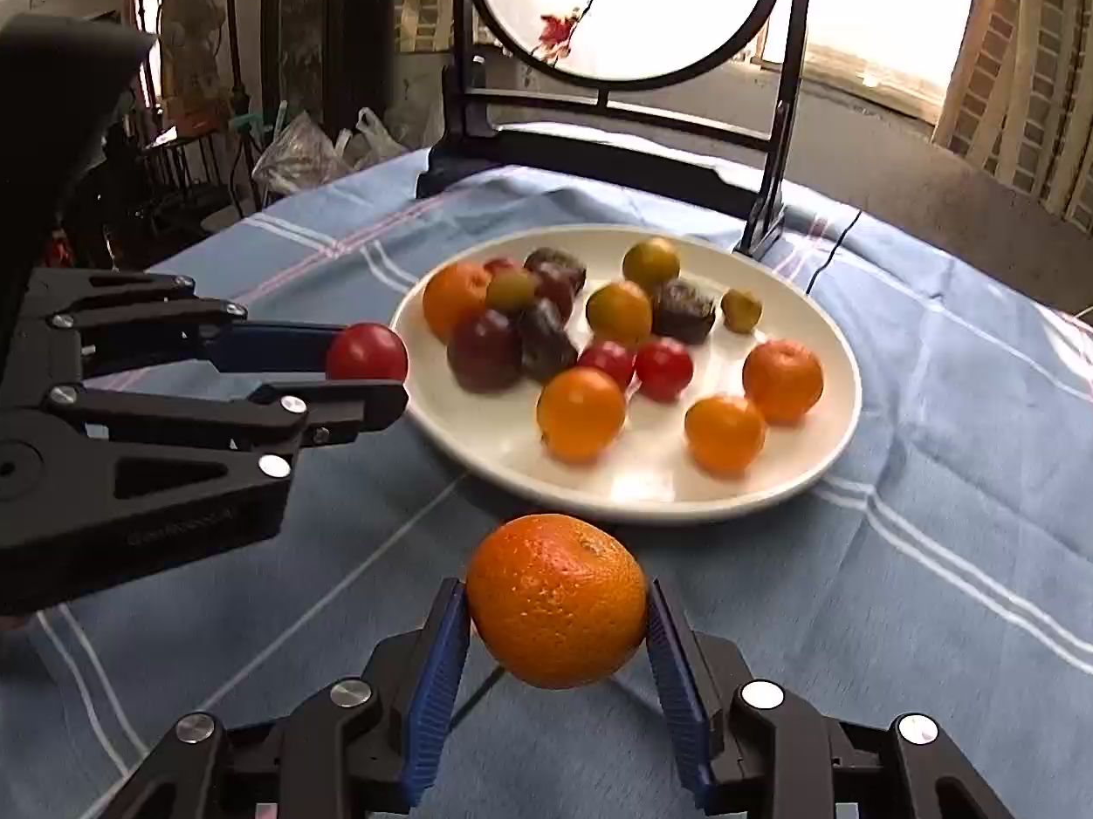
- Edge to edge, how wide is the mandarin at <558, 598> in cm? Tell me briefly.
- For the mandarin at <558, 598>, the width is 4.0cm.
